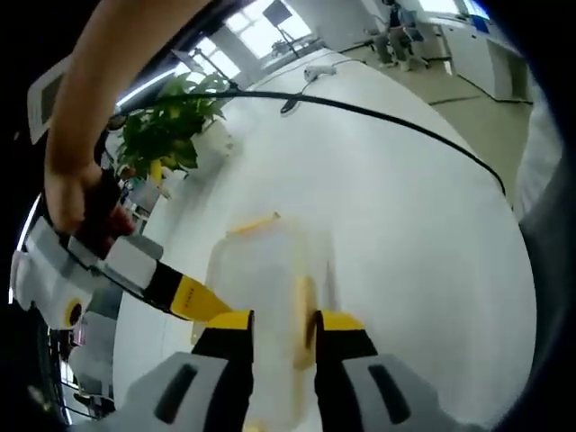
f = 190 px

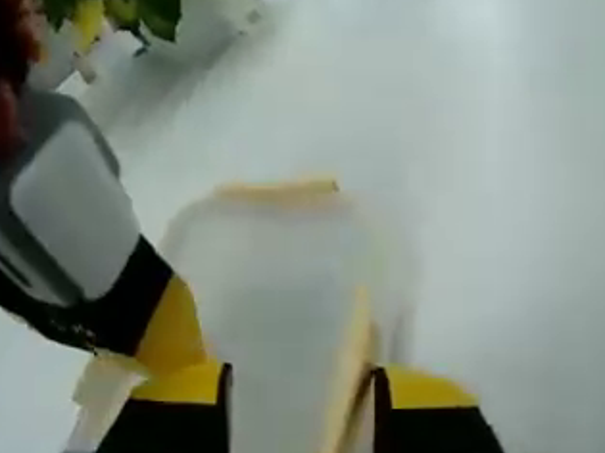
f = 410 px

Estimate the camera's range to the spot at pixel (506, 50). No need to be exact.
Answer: Measured from the camera, the spot at pixel (506, 50) is 11in away.
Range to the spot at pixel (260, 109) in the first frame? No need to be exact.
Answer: The scene depth at the spot at pixel (260, 109) in the first frame is 26in.
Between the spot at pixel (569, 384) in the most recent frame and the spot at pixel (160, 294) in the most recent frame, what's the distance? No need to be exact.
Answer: The spot at pixel (160, 294) in the most recent frame lies at a distance from the spot at pixel (569, 384) in the most recent frame of about 7in.
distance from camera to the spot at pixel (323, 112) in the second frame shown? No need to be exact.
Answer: From where the picture was taken, the spot at pixel (323, 112) in the second frame shown is about 13in away.
